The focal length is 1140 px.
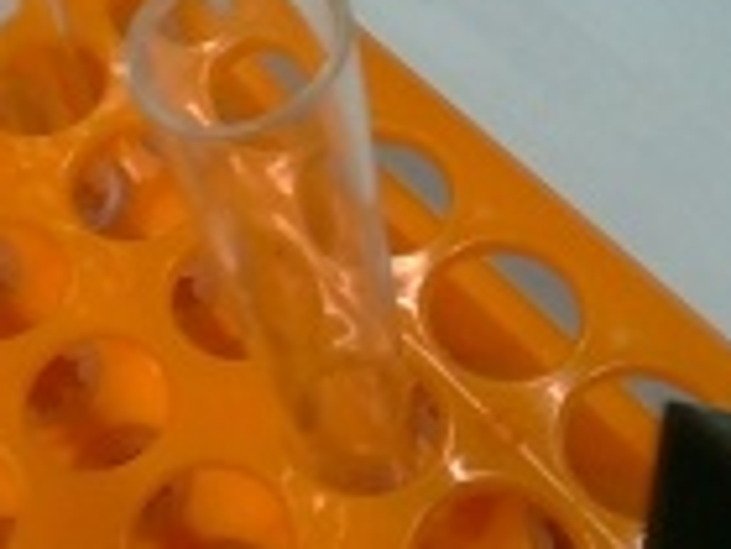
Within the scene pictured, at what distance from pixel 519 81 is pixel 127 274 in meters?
0.10

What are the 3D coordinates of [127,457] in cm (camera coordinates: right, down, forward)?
(-2.9, 2.2, 13.5)

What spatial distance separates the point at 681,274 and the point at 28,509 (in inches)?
4.78

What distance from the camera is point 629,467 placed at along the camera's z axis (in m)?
0.14

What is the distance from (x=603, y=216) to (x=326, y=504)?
98 mm

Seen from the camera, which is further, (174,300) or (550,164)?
(550,164)

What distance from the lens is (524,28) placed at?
0.752 feet

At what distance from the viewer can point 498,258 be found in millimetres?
149

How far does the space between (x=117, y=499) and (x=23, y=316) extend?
0.03m

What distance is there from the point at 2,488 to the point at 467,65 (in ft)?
0.43

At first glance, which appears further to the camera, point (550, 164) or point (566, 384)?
point (550, 164)

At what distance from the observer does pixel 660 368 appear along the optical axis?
0.14m

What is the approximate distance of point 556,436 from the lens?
0.13 m

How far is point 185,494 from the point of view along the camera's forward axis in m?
0.13

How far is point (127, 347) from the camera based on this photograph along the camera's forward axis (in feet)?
0.45

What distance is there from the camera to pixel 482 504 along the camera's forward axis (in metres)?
0.13

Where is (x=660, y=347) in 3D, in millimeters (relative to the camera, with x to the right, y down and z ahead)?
(34, 9, 141)

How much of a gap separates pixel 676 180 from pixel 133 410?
0.377ft

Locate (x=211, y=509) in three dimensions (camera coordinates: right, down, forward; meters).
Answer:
(-0.018, 0.027, 0.130)

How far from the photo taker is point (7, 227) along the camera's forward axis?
0.15m

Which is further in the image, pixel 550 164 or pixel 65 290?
pixel 550 164
